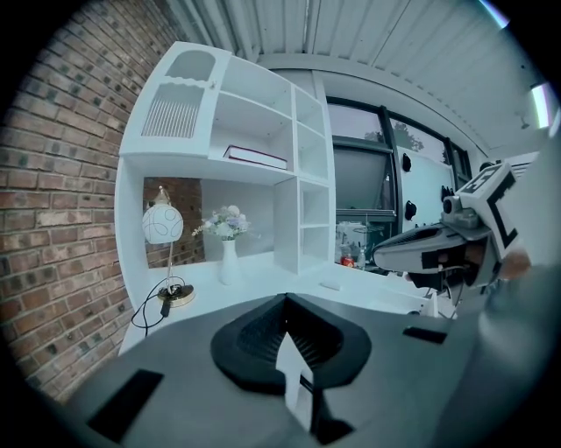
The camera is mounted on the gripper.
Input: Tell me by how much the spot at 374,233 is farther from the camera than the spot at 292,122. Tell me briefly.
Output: The gap is 32.6 inches.
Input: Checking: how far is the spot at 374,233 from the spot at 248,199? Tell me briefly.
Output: roughly 58.0 inches
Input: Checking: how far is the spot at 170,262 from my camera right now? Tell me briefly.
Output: Maybe 15.4 inches.
